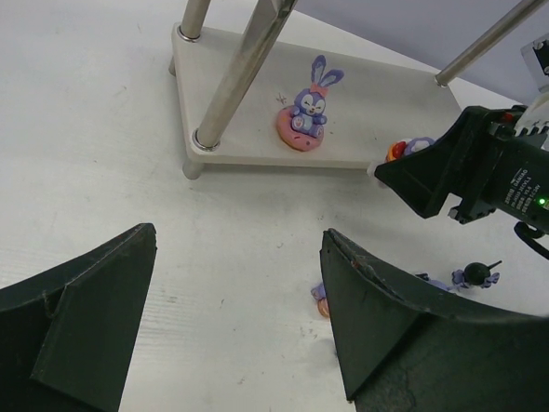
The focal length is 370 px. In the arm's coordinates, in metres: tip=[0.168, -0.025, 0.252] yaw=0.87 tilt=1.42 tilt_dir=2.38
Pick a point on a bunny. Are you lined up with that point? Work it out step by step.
Bunny: pixel (308, 119)
Where the gripper would land if it went straight down: (147, 329)
Error right in the picture ≈ 0.135 m
Error up in the picture ≈ 0.228 m
Picture right, in the arm's axes = (cos(yaw), sin(yaw)) = (cos(0.87), sin(0.87)) = (0.645, 0.764)
Picture up, in the arm's axes = (-sin(yaw), cos(yaw)) = (-0.764, 0.645)
Move = error right × picture right + error up × picture up = 0.135 × (0.645, 0.764) + 0.228 × (-0.764, 0.645) = (-0.087, 0.250) m
New position = tip + move = (0.168, -0.025) + (-0.087, 0.250) = (0.081, 0.225) m
Length of the move = √((-0.087)² + 0.250²) = 0.265 m
Lined up (within 0.02 m)? 0.265 ≥ 0.02, so no
